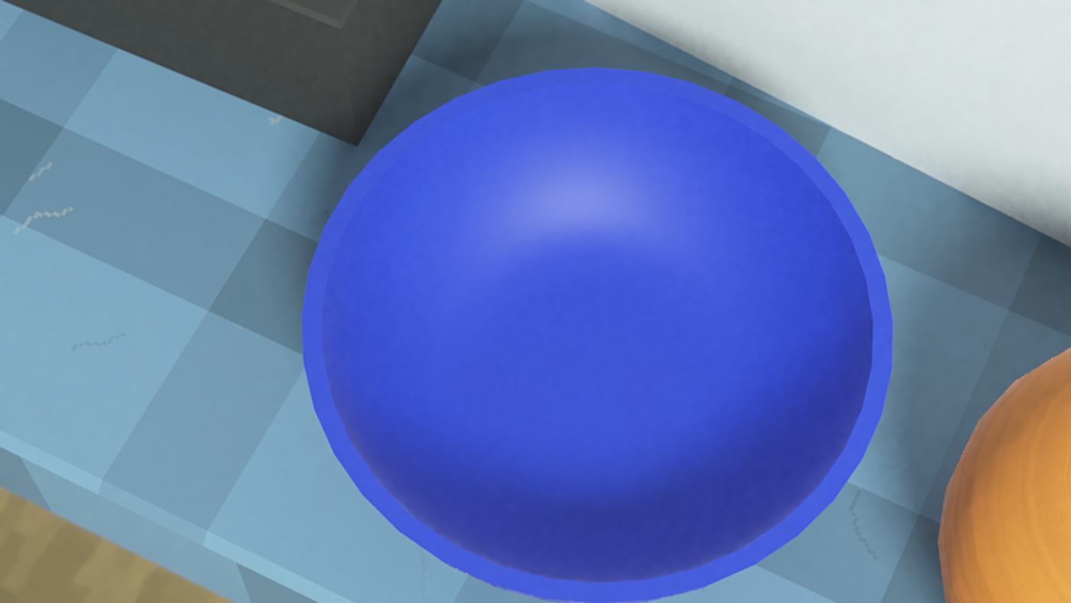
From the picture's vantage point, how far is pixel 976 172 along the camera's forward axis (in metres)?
0.35

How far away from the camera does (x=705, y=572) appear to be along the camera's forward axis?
29.7 cm

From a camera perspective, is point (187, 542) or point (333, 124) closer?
point (187, 542)

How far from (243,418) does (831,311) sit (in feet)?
0.32

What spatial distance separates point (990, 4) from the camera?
0.31 m

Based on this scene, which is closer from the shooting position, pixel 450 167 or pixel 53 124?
pixel 450 167

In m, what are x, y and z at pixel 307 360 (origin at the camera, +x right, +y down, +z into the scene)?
(-0.034, 0.009, 0.311)

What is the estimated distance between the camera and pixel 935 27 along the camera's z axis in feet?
1.06

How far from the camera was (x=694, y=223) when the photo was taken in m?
0.34

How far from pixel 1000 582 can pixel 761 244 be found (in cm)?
7.9

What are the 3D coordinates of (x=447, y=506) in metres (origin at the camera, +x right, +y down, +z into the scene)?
(-0.014, 0.031, 0.319)

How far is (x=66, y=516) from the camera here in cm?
35.7

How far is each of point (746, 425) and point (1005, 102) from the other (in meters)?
0.07

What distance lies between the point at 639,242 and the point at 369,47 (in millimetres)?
55

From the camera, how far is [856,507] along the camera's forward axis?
331 millimetres

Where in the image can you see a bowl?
(597, 335)

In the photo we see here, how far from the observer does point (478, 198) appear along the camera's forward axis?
34.1cm
